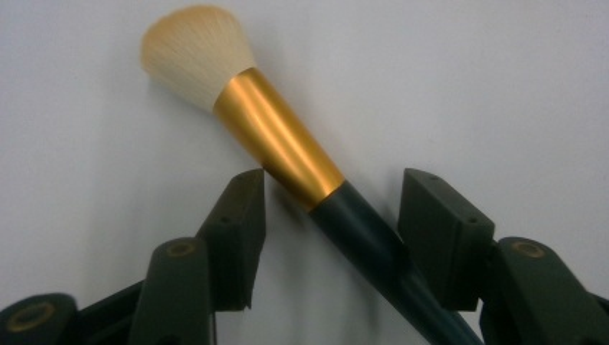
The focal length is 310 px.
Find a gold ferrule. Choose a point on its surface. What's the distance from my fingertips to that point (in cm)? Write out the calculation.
Where the fingertips would meet: at (328, 190), depth ≈ 11.2 cm
Gold ferrule: at (254, 112), depth ≈ 8.6 cm
Forward = object depth − fingertip depth = 8.6 − 11.2 = -2.6 cm
Right of the fingertips ≈ -2.2 cm
Down from the fingertips ≈ -2.3 cm
Total distance = √(forward² + right² + down²) = √((-2.6)² + (-2.2)² + (-2.3)²) = 4.1 cm
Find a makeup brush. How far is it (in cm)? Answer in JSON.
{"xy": [197, 58], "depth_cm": 8.8}
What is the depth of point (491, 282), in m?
0.065
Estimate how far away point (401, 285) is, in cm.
8.5
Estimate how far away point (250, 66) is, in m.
0.091
